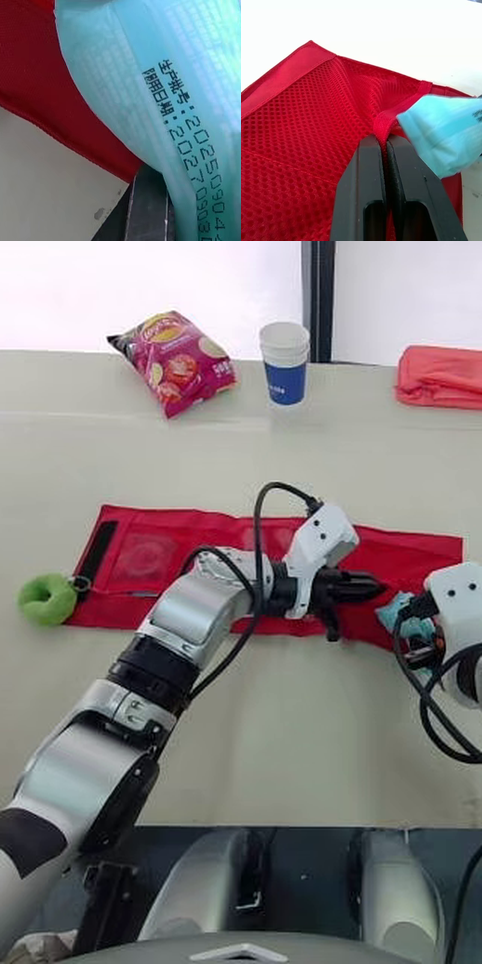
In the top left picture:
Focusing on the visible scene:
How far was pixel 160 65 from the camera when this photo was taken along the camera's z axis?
70mm

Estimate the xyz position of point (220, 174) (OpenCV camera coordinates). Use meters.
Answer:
(0.019, 0.010, 0.067)

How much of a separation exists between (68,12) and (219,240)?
5.7 cm

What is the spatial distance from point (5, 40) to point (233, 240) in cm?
8.6

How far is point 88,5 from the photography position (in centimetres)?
8.1

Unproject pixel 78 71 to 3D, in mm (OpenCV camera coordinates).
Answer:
(-9, -10, 78)

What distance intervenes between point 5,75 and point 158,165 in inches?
2.50

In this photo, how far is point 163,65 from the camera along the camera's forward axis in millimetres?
70

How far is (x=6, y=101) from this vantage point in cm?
11.2

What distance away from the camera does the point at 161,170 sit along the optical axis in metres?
0.069

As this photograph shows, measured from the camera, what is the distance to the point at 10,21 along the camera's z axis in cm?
11.1

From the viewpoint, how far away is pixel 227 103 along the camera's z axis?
2.67 inches

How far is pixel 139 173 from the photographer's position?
7.1cm

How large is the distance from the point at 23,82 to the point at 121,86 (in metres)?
0.047

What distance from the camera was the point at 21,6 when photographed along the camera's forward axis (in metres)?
0.110

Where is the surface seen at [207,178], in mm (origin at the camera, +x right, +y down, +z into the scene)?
(16, 11, 67)

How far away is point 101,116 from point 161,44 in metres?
0.020

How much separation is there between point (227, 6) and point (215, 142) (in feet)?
0.100
